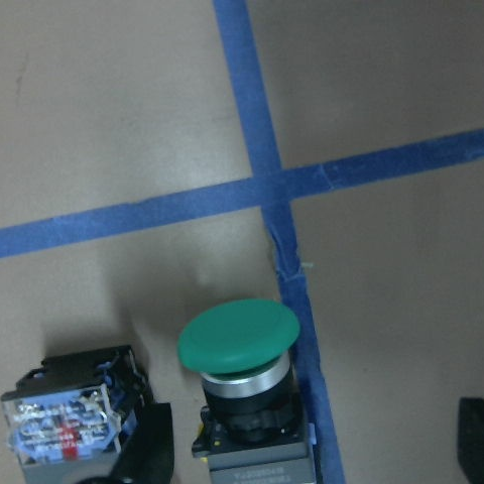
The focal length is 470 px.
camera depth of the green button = 144 mm.
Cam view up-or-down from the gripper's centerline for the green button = Up.
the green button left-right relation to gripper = Left.
